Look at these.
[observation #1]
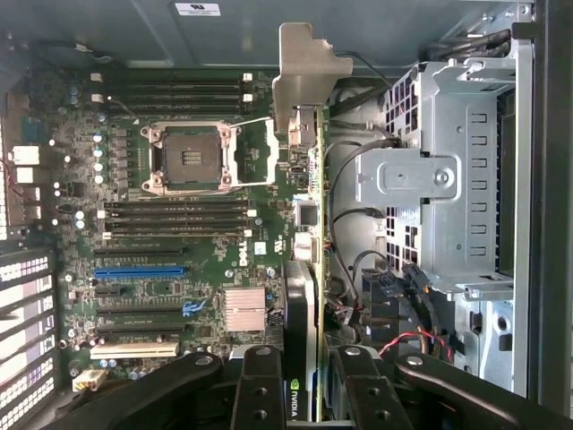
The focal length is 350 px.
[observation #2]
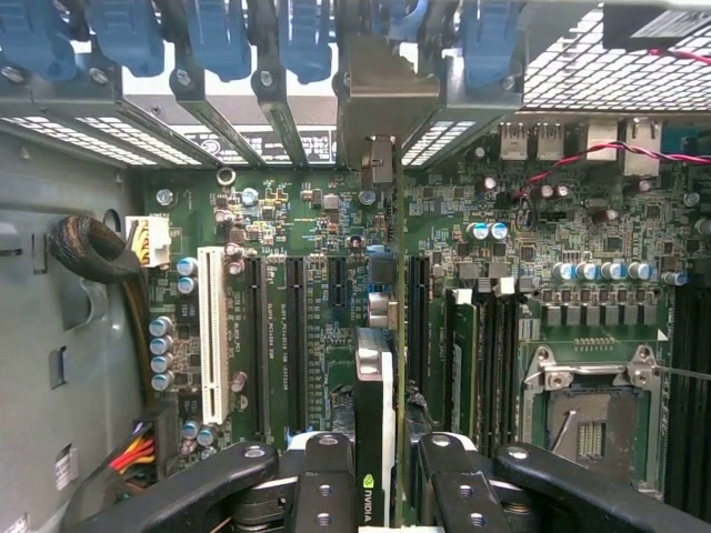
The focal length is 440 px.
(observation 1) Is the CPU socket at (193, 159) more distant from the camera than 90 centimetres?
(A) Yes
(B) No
(B)
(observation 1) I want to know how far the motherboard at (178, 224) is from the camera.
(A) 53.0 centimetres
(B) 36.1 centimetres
(B)
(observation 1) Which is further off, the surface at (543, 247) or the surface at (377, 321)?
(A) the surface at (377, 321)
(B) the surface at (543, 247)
(A)
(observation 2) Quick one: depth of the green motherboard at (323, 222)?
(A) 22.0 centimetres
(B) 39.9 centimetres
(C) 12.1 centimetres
(A)
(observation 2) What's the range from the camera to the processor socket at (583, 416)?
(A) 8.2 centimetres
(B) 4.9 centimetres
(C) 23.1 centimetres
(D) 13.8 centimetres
(C)
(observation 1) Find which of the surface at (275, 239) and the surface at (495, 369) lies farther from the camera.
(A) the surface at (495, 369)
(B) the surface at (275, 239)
(B)
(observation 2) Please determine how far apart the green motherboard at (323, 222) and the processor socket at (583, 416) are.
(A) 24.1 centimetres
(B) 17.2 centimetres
(B)
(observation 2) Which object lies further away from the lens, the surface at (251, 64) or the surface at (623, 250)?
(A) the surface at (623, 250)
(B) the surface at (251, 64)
(A)
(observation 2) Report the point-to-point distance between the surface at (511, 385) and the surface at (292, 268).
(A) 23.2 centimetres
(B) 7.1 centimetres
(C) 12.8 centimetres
(C)
